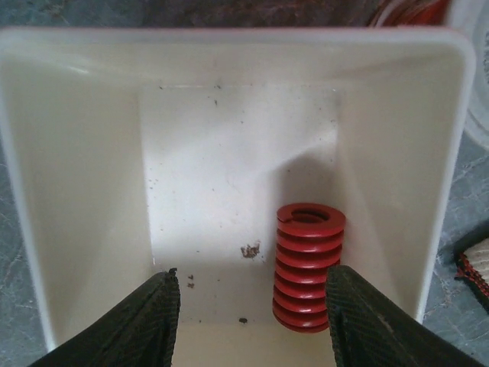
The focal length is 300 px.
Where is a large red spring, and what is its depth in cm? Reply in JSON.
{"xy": [309, 232], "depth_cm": 12.6}
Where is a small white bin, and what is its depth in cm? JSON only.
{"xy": [163, 141], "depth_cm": 14.4}
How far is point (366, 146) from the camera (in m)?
0.119
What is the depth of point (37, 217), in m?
0.080
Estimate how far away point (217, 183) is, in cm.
14.7
